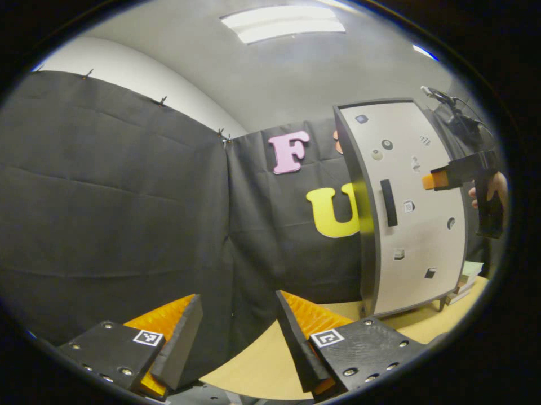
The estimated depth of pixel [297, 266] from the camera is 39.5 inches.
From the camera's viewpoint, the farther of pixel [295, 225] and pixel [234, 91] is pixel [234, 91].
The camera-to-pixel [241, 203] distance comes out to 47.1 inches.
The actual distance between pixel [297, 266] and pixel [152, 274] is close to 31.1 inches.
